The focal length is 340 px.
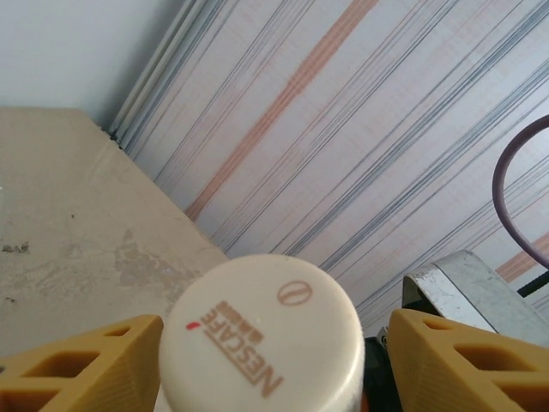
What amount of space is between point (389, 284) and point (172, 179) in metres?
0.528

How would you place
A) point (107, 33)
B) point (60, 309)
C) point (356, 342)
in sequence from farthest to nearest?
point (107, 33)
point (60, 309)
point (356, 342)

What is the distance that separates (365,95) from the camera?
0.613 meters

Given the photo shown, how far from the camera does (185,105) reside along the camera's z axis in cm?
72.5

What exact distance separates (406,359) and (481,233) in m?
0.633

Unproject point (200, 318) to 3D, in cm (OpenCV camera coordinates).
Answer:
(-1.5, 2.4, 7.2)

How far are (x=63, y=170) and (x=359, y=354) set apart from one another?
62.5 centimetres

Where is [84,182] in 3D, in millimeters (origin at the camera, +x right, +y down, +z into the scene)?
(-324, -37, 576)

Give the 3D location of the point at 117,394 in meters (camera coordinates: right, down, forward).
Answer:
(-0.033, 0.040, 0.070)

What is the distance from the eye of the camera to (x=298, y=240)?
0.716 m

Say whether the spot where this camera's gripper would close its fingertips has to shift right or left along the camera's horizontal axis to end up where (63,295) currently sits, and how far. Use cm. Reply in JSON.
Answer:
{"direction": "left", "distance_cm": 26.1}

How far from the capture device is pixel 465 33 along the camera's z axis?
545 mm

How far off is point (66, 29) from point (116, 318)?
0.489 metres

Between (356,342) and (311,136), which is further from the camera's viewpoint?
(311,136)

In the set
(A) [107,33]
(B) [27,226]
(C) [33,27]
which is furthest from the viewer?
(A) [107,33]

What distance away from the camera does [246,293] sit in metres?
0.075

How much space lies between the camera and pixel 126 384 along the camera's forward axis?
2.91 inches

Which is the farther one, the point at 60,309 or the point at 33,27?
the point at 33,27

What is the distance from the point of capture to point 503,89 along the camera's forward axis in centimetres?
54.7

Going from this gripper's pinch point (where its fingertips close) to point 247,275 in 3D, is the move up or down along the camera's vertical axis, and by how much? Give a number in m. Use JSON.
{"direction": "up", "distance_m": 0.017}

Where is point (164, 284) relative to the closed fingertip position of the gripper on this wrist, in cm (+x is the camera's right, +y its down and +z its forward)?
(-17.2, 9.5, 44.1)

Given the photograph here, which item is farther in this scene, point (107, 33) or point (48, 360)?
point (107, 33)

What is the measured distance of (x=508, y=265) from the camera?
1.989ft

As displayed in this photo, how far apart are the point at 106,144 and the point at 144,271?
321 millimetres

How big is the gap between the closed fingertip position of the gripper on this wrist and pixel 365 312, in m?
0.674

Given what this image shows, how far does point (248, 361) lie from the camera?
64 millimetres

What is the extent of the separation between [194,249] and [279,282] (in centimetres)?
59.1
